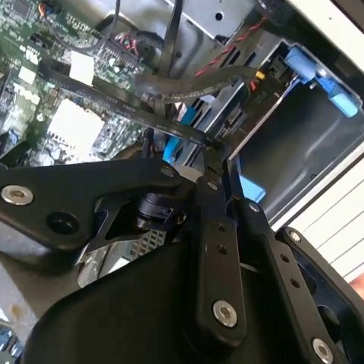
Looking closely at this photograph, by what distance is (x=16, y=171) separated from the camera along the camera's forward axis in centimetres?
7.8

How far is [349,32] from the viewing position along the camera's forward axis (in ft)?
0.411

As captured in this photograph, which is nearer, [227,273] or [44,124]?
[227,273]

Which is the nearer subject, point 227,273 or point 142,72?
point 227,273

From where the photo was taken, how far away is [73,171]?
8.8 centimetres

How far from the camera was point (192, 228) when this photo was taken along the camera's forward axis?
0.310 ft

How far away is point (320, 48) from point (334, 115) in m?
0.066

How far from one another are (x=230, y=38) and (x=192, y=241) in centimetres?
15.7

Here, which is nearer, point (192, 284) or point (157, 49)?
point (192, 284)

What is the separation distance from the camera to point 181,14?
190mm

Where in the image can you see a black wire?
(115, 100)

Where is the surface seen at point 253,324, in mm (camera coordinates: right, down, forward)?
(17, 34, 71)

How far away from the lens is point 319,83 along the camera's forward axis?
175mm

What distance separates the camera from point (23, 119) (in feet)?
1.050

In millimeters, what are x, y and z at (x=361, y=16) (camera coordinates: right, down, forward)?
(76, -71, 121)

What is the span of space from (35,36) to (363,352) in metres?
0.313

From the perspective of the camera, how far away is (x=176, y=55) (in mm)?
286

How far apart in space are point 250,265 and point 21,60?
296 millimetres
